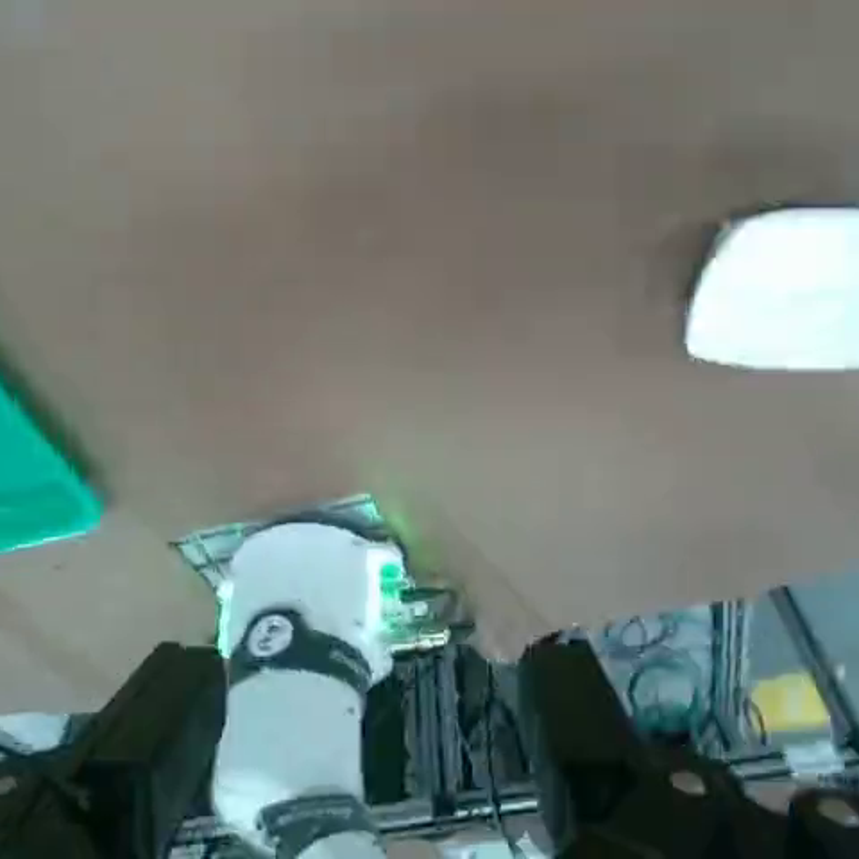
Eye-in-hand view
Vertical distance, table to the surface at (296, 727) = 20cm
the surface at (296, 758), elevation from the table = 22cm
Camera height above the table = 43cm
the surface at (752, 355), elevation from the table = 3cm
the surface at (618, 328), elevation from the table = 0cm
